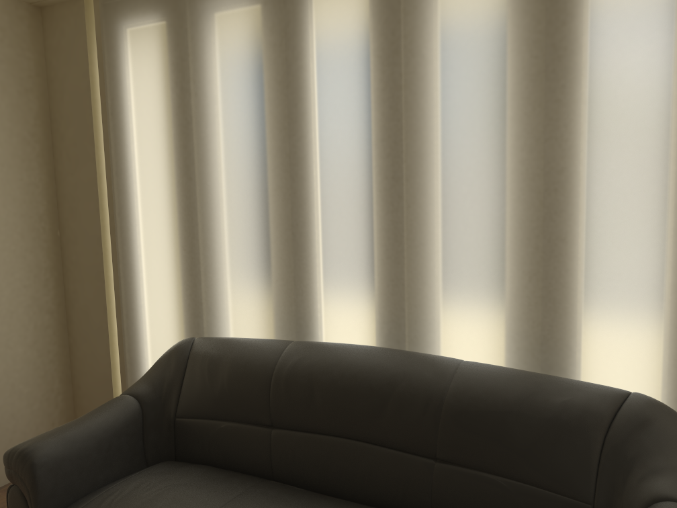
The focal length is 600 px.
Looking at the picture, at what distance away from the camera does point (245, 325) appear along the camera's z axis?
2.90 meters

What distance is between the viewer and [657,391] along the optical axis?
2087 millimetres

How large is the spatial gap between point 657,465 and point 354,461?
3.23ft

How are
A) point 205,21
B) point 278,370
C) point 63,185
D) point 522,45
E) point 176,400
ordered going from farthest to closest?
1. point 63,185
2. point 205,21
3. point 176,400
4. point 278,370
5. point 522,45

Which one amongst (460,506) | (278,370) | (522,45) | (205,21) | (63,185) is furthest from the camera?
(63,185)

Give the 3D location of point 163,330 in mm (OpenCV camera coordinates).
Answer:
(-927, 404, 3158)

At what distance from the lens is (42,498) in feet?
7.07

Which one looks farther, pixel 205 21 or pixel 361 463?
pixel 205 21

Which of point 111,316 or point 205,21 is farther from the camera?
point 111,316

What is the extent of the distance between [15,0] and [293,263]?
6.98ft

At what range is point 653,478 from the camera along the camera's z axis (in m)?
1.74

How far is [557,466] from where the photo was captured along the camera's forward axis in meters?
1.87

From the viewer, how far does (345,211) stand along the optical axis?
2.57 m

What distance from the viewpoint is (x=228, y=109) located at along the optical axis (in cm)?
279

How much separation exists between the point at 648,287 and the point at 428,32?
124cm

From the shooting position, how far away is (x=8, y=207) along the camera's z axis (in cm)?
320

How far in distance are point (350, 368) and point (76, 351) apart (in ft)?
6.72

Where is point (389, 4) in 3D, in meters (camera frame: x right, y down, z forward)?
(0.20, -0.99, 2.37)

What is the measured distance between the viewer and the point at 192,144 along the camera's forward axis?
2921 millimetres

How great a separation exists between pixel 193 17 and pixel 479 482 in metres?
2.36

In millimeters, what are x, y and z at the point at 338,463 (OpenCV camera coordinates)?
(1, 776, 2203)

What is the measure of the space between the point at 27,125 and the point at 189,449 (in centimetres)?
202

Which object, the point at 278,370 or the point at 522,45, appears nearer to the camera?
the point at 522,45
